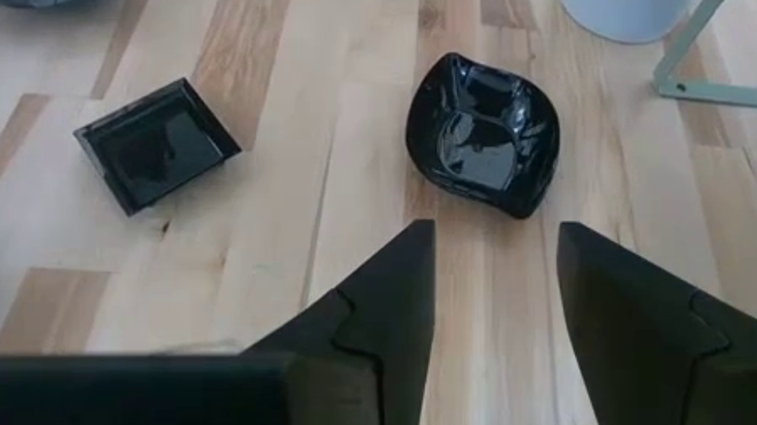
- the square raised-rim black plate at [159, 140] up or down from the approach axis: Down.
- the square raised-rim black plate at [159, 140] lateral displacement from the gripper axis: 0.166 m left.
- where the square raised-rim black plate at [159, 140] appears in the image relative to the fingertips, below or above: Above.
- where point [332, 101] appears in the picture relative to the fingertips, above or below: Above.
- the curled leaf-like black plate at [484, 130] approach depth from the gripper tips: 0.198 m.
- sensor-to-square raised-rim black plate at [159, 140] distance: 0.294 m.
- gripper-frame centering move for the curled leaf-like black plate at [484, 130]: 0.010 m right and 0.041 m down.
